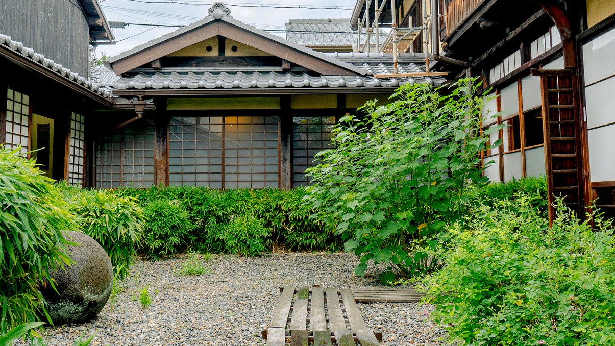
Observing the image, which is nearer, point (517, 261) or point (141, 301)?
point (517, 261)

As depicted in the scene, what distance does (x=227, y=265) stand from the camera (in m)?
8.54

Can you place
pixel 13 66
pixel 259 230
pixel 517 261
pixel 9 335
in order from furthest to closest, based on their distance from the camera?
pixel 259 230
pixel 13 66
pixel 517 261
pixel 9 335

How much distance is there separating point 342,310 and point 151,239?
16.5ft

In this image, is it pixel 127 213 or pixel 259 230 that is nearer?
pixel 127 213

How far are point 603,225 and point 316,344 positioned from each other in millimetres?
2839

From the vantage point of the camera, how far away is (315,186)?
709 cm

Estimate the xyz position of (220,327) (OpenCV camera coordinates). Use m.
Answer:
(-0.74, 1.28, 4.85)

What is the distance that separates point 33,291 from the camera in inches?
125

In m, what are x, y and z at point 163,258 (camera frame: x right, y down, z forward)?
(-2.36, 1.37, 9.33)

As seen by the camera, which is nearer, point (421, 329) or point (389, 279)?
point (421, 329)

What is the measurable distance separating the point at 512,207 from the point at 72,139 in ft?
27.8

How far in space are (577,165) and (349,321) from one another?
133 inches

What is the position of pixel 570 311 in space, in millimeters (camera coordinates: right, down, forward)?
(1308, 685, 2975)

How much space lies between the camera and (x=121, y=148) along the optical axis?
11.8 m

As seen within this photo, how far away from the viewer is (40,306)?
3963 mm

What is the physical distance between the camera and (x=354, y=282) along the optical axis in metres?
6.83

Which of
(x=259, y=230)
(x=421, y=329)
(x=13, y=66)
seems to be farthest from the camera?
(x=259, y=230)

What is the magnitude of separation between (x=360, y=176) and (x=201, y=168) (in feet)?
18.0

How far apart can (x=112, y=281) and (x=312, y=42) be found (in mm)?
19079

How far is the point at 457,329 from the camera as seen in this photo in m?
3.53

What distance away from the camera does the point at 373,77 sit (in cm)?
1127

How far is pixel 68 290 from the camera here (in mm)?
4632
